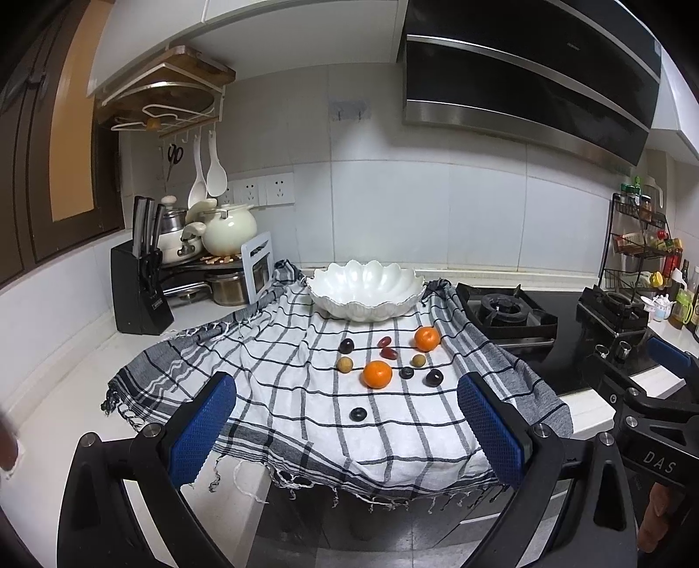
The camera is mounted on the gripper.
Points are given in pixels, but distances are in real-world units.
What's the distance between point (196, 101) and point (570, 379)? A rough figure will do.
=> approx. 99 cm
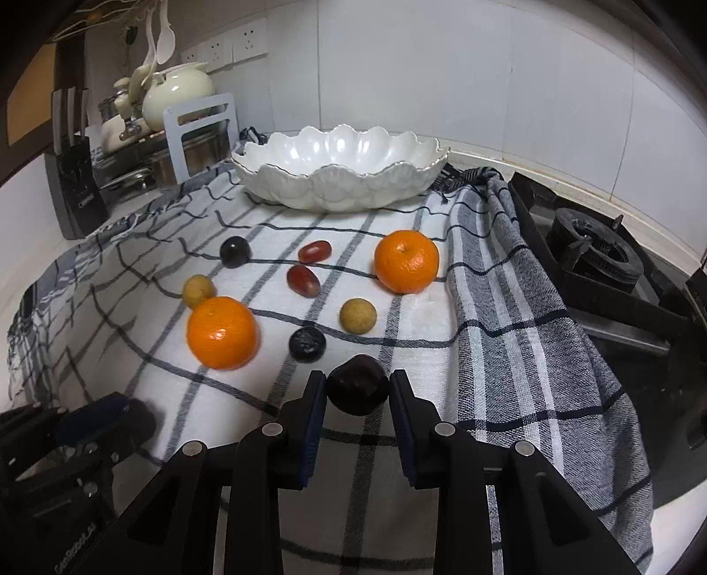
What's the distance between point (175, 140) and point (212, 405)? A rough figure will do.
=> approx. 44 cm
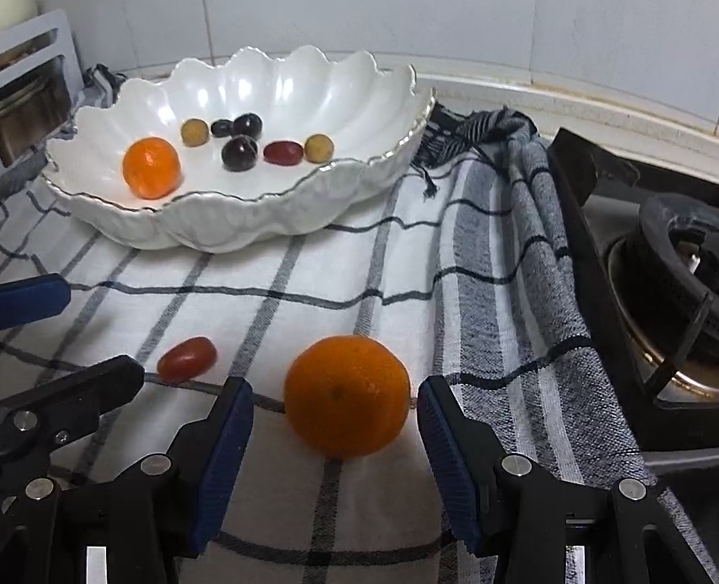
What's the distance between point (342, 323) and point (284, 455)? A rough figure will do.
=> approx. 7 cm
